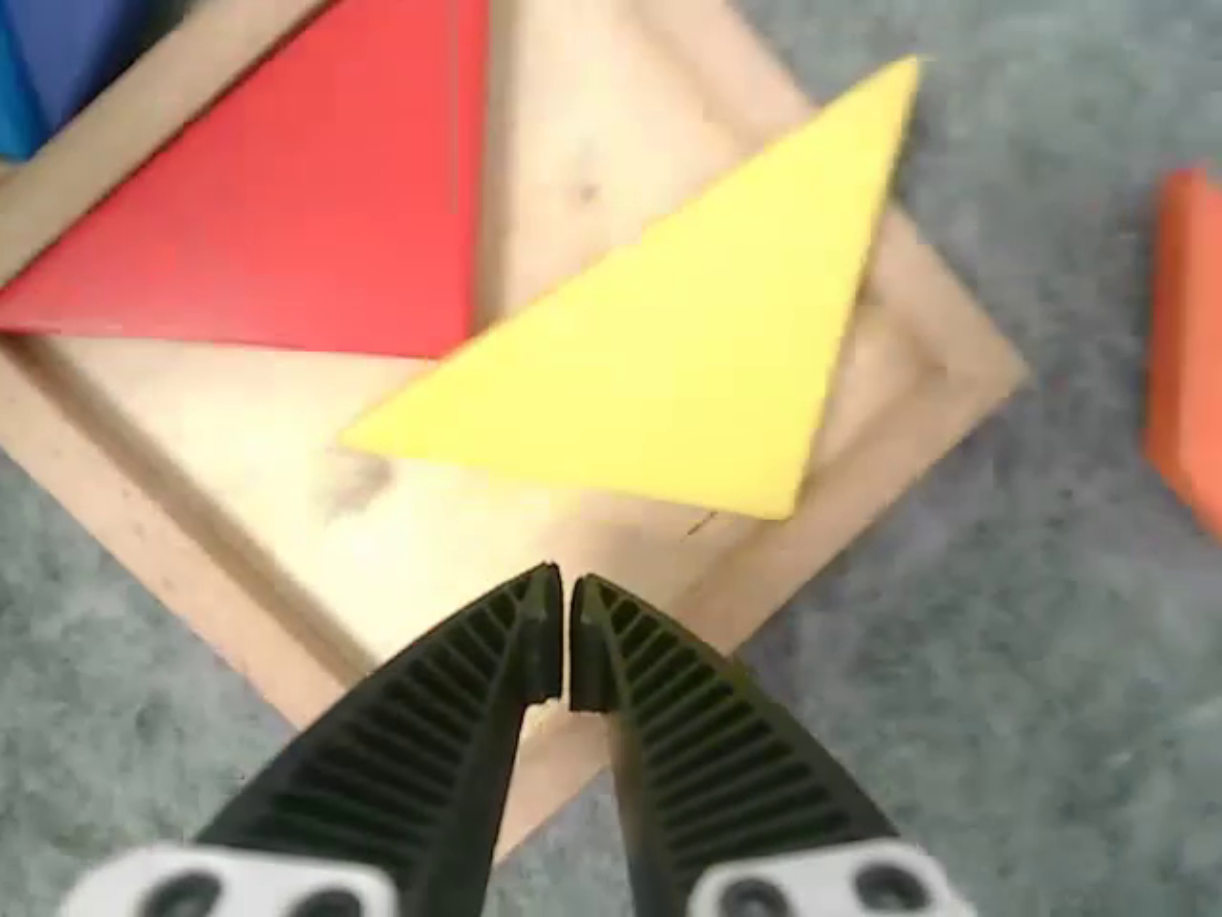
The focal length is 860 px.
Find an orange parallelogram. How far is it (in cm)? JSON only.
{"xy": [1188, 344], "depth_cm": 14.3}
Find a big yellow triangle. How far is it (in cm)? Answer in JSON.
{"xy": [678, 365], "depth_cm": 14.3}
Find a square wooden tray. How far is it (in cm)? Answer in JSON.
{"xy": [212, 575], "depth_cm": 13.6}
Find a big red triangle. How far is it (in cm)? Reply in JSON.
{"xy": [308, 191], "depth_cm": 13.9}
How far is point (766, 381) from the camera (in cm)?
14.4
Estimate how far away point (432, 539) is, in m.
0.14
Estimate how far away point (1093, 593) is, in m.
0.15
